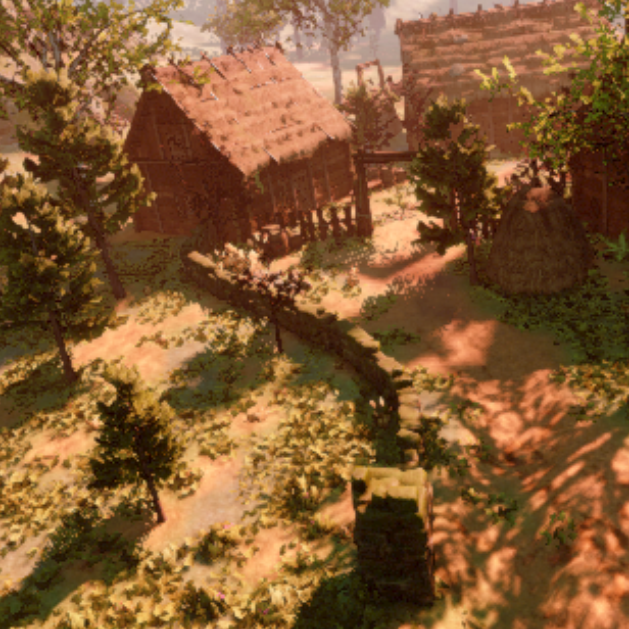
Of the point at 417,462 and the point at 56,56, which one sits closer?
the point at 417,462

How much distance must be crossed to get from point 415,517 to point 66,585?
7149mm

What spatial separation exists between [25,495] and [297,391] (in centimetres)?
680

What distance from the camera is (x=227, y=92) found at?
29.8 m

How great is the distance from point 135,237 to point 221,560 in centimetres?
2263

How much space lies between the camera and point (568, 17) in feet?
120

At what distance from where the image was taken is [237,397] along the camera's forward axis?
60.1ft

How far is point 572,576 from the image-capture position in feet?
37.5

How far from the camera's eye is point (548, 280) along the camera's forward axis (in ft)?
66.2

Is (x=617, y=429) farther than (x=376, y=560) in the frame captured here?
Yes

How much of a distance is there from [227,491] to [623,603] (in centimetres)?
797

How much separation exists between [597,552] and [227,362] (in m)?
11.5

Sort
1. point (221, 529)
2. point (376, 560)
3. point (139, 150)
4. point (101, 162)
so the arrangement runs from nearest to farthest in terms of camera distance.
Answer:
point (376, 560) → point (221, 529) → point (101, 162) → point (139, 150)

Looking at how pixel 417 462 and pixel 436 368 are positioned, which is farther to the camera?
pixel 436 368

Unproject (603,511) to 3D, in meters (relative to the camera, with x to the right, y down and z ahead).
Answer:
(5.40, 3.59, 12.44)

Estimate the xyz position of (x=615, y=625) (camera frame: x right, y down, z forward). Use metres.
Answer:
(4.64, 4.70, 10.46)

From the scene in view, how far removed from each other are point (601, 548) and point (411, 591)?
351cm

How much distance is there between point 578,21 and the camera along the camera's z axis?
120 ft

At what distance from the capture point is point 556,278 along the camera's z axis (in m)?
20.1

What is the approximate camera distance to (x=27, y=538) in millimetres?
14957

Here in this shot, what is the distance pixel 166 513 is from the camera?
1461cm

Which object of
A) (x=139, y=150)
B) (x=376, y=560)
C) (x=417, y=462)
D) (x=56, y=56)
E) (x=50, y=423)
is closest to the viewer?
(x=376, y=560)

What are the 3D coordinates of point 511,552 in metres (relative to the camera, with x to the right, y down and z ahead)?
(3.66, 4.29, 12.49)
